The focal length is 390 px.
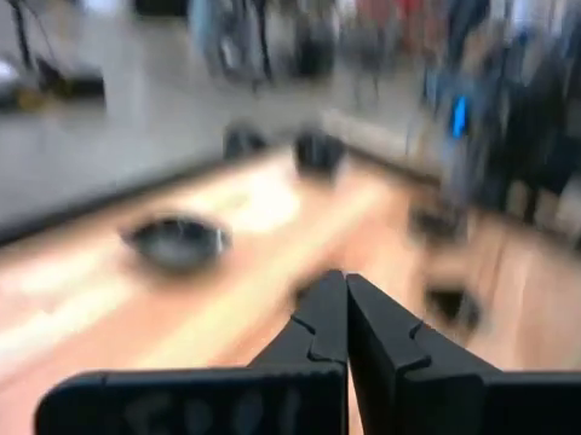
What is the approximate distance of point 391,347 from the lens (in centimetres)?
6.5

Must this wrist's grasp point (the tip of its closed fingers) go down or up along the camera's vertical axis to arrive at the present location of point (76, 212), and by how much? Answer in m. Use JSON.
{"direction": "up", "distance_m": 0.026}

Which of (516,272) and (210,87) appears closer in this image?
(516,272)

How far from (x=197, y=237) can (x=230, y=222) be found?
7.4cm

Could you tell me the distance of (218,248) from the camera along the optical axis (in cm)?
42.3

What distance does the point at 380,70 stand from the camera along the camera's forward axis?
4465mm

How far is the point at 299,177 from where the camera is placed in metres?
0.637

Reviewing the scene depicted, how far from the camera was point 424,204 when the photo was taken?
640 millimetres

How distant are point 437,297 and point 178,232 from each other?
0.970 ft

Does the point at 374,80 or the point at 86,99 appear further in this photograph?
the point at 374,80

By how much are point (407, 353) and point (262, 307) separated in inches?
12.74

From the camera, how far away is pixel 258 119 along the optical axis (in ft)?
11.262

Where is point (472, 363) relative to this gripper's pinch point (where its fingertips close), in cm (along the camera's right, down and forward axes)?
(1.2, 0.3, -5.0)

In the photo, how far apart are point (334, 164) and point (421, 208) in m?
0.162

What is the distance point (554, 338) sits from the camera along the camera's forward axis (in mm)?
418

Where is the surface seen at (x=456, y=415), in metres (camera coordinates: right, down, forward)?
(0.019, 0.022, 0.042)

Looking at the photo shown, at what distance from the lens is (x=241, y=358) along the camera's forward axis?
1.059 feet

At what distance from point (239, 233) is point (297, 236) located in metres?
0.073

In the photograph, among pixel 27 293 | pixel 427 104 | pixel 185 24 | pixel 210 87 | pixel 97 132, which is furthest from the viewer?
pixel 185 24

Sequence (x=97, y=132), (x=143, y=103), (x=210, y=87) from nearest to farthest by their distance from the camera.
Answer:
(x=97, y=132)
(x=143, y=103)
(x=210, y=87)

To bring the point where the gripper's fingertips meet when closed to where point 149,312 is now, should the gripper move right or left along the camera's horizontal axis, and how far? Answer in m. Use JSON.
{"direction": "left", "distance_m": 0.138}

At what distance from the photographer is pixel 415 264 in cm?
49.0

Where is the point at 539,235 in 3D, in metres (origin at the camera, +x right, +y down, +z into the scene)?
(0.409, 0.029, 0.618)

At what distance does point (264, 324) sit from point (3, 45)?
3715 mm

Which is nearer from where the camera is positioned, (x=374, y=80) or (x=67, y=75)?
(x=67, y=75)

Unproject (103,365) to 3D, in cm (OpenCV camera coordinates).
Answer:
(-13.8, 11.0, 29.6)

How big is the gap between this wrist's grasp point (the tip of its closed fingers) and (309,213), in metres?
0.438
